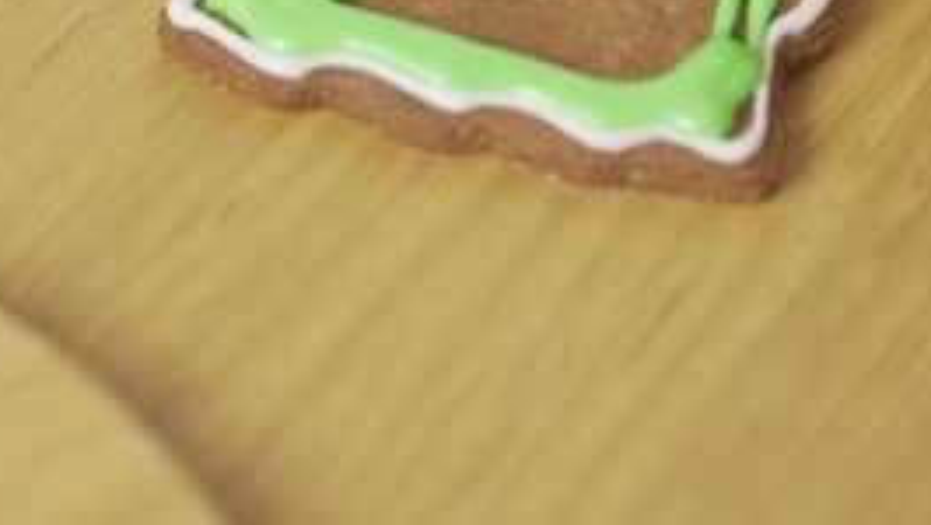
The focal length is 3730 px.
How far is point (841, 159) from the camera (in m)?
0.453
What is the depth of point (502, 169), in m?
0.453
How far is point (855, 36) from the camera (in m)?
0.469
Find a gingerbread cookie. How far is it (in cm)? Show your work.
Pixel: (533, 22)
Endpoints: (169, 15), (820, 22)
Size in the image = sqrt((820 - 169)^2 + (22 - 15)^2) = 651 px
True size ≈ 8.0 cm
Depth = focal length * true size / size in the image = 3730 * 8.0 / 651 = 45.8 cm
